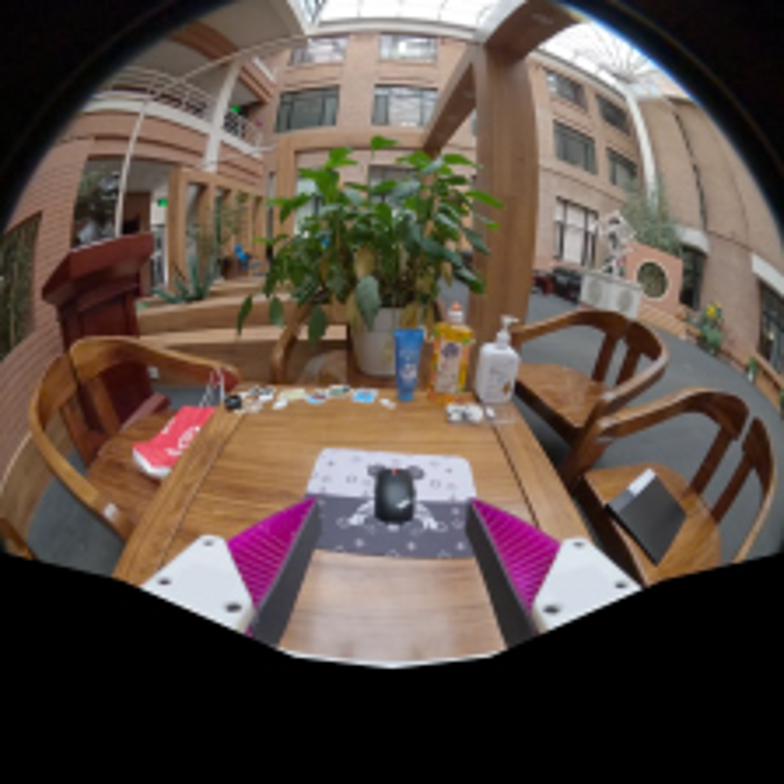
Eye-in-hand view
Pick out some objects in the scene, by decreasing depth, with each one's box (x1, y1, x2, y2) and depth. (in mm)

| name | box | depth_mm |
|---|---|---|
| wooden chair | [270, 301, 448, 385] | 1353 |
| wooden chair | [511, 308, 668, 448] | 1062 |
| white pump bottle | [476, 315, 518, 406] | 640 |
| blue tube | [396, 329, 424, 402] | 628 |
| orange liquid bottle | [427, 301, 476, 402] | 616 |
| red paper bag | [133, 406, 214, 480] | 590 |
| gray mouse pad | [308, 448, 476, 560] | 455 |
| black computer mouse | [374, 469, 416, 525] | 417 |

